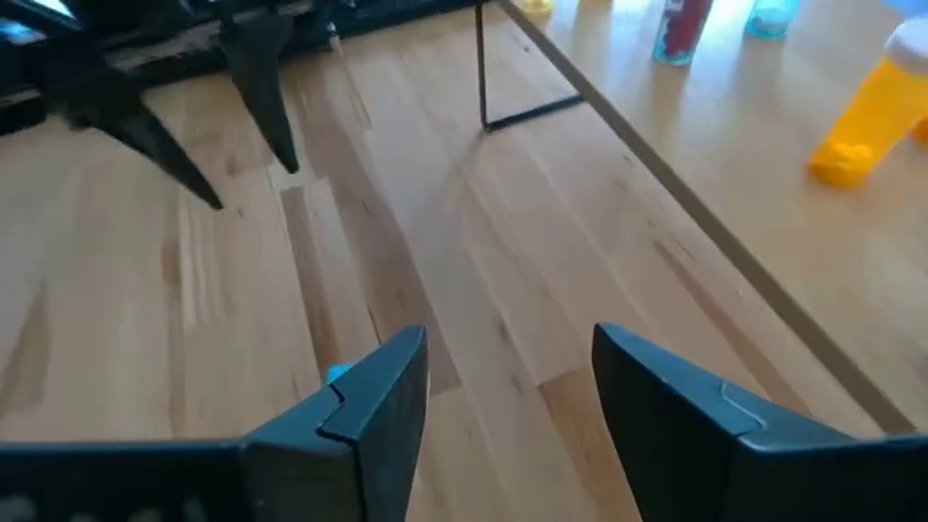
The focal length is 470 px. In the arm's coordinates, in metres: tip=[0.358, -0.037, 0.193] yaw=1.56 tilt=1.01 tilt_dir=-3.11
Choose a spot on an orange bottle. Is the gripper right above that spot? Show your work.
Orange bottle: pixel (888, 109)
Spot straight below the gripper: (514, 504)
Gap right in the image ≈ 0.144 m
Gap up in the image ≈ 0.100 m
Image right, in the arm's axes = (cos(yaw), sin(yaw)) = (cos(1.56), sin(1.56)) = (0.011, 1.000)
Image up, in the arm's axes = (-sin(yaw), cos(yaw)) = (-1.000, 0.011)
Move = gap right * image right + gap up * image up = 0.144 * (0.011, 1.000) + 0.100 * (-1.000, 0.011) = (-0.098, 0.145) m
New position = tip + move = (0.358, -0.037) + (-0.098, 0.145) = (0.260, 0.108) m
Distance to move = sqrt((-0.098)^2 + 0.145^2) = 0.175 m
Lined up (within 0.02 m)? 0.175 >= 0.02, so no
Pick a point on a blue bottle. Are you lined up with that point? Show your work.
Blue bottle: pixel (775, 22)
Spot straight below the gripper: (514, 504)
Gap right in the image ≈ 0.156 m
Gap up in the image ≈ 0.214 m
Image right, in the arm's axes = (cos(yaw), sin(yaw)) = (cos(1.56), sin(1.56)) = (0.011, 1.000)
Image up, in the arm's axes = (-sin(yaw), cos(yaw)) = (-1.000, 0.011)
Move = gap right * image right + gap up * image up = 0.156 * (0.011, 1.000) + 0.214 * (-1.000, 0.011) = (-0.212, 0.158) m
New position = tip + move = (0.358, -0.037) + (-0.212, 0.158) = (0.146, 0.121) m
Distance to move = sqrt((-0.212)^2 + 0.158^2) = 0.264 m
Lined up (within 0.02 m)? 0.264 >= 0.02, so no
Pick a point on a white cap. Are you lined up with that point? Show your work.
White cap: pixel (901, 51)
Spot straight below the gripper: (514, 504)
Gap right in the image ≈ 0.136 m
Gap up in the image ≈ 0.102 m
Image right, in the arm's axes = (cos(yaw), sin(yaw)) = (cos(1.56), sin(1.56)) = (0.011, 1.000)
Image up, in the arm's axes = (-sin(yaw), cos(yaw)) = (-1.000, 0.011)
Move = gap right * image right + gap up * image up = 0.136 * (0.011, 1.000) + 0.102 * (-1.000, 0.011) = (-0.101, 0.137) m
New position = tip + move = (0.358, -0.037) + (-0.101, 0.137) = (0.257, 0.100) m
Distance to move = sqrt((-0.101)^2 + 0.137^2) = 0.170 m
Lined up (within 0.02 m)? 0.170 >= 0.02, so no
